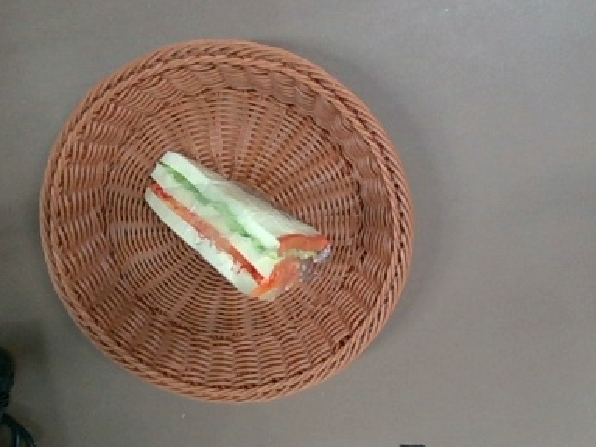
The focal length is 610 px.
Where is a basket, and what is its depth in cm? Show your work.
Location: (120, 285)
Opposite edges: (41, 221), (411, 221)
Size in the image = 411 - 41 = 370 px
Real size ≈ 29.0 cm
Distance from the camera = focal length × real size / size in the image = 610 × 29.0 / 370 = 47.8 cm
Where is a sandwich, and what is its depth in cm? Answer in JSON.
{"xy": [234, 226], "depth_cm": 42.2}
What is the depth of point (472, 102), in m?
0.501
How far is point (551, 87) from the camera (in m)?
0.497
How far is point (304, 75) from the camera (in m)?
0.442
